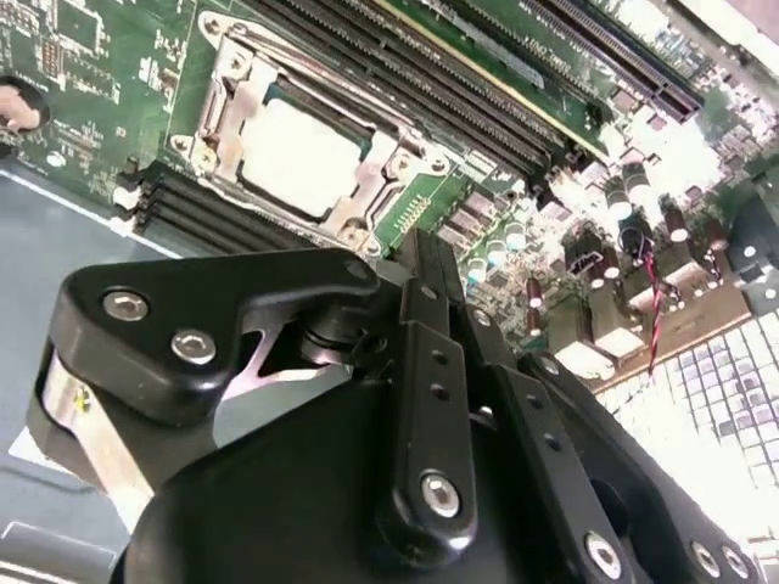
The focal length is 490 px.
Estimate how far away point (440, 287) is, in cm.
12.8
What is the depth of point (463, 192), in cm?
19.7
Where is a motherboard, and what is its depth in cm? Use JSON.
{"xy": [533, 133], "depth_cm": 17.0}
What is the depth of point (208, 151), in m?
0.20
